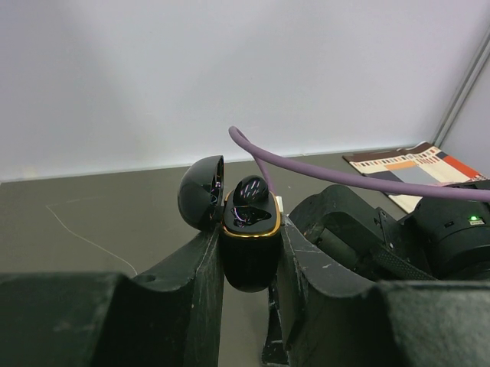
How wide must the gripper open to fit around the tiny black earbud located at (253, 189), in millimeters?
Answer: 15 mm
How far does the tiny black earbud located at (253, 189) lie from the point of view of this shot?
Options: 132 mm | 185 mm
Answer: 132 mm
